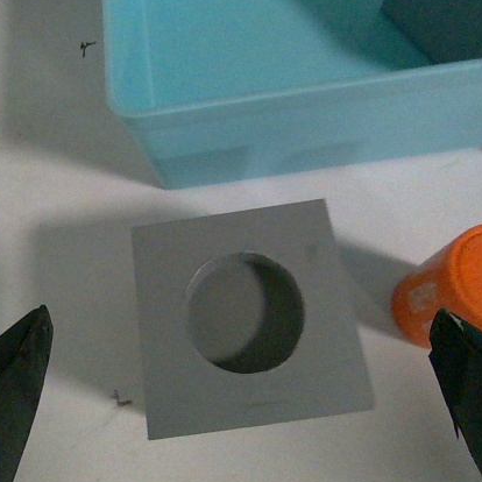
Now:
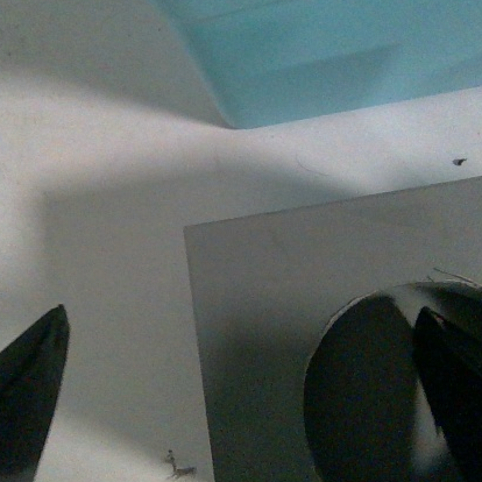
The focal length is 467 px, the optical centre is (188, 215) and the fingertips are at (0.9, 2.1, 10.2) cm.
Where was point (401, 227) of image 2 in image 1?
[232, 228]
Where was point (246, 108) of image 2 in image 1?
[173, 178]
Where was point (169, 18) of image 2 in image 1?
[131, 130]
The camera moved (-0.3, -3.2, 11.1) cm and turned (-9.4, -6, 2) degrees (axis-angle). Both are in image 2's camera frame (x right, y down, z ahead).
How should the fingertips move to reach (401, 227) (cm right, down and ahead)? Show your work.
Same point in image 1: (232, 228)
Lens distortion: small
With the camera's turn undone = (232, 228) rotated by (9.4, 6, -2) degrees = (282, 148)
Disparity in x = 282 - 401 = -119 px
Pixels from centre = 282 - 188 = 94 px
Depth = (focal length × move right - pixels from centre × move ahead) / disparity = (467 × (-0.3) - 94 × 11.1) / (-119) = (-140.1 - 1043.4) / (-119) = -1183.5 / (-119) = 9.9 cm
Right of the camera = (x - centre x) × depth / focal length = (401 - 188) × 9.9 / 467 = 4.5 cm
Down from the camera = (y - centre y) × depth / focal length = (227 - 215) × 9.9 / 467 = 0.3 cm
From the fingertips = (right, down, depth) - fingertips = (4.5, 0.3, 9.9) - (0.9, 2.1, 10.2) = (3.6, -1.8, -0.3) cm
Between the fingers? no
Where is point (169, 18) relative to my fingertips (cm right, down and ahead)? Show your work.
Same point in image 1: (131, 130)
Lens distortion: small, but the parallax is too slight for a reliable depth
Estimated depth ≈ 10.9 cm
Right of the camera = (x - centre x) × depth / focal length = (169 - 188) × 10.9 / 467 = -0.4 cm
Down from the camera = (y - centre y) × depth / focal length = (18 - 215) × 10.9 / 467 = -4.6 cm
From the fingertips = (right, down, depth) - fingertips = (-0.4, -4.6, 10.9) - (0.9, 2.1, 10.2) = (-1.3, -6.7, 0.7) cm
Between the fingers? no
